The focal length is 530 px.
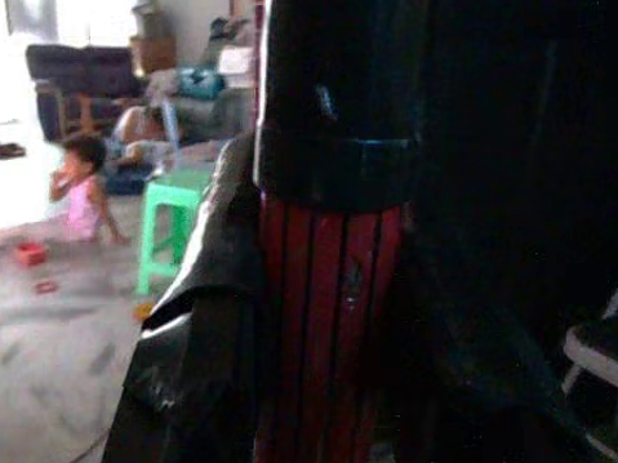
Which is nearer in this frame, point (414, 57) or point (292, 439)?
point (414, 57)

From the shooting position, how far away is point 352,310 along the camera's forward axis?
70mm

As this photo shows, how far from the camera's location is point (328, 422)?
0.252ft

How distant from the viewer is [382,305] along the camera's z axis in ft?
0.243

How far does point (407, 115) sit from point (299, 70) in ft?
0.044

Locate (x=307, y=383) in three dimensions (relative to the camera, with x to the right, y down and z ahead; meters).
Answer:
(0.000, 0.021, 0.074)

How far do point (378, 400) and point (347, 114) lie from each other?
1.74 inches

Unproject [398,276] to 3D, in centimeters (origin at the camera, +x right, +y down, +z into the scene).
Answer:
(1.2, 0.6, 7.5)

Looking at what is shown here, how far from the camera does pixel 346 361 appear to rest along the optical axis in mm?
73

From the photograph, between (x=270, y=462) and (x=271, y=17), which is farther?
(x=270, y=462)

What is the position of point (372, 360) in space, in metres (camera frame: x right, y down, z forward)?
(0.009, 0.018, 0.077)

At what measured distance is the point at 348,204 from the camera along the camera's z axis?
0.063 meters

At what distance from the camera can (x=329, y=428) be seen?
7.8 cm

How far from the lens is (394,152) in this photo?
61 millimetres

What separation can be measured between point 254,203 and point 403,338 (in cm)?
2.8

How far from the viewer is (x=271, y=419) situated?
0.259 ft

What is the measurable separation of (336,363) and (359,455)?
20mm

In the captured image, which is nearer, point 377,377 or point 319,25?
point 319,25

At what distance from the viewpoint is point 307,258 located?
66 mm
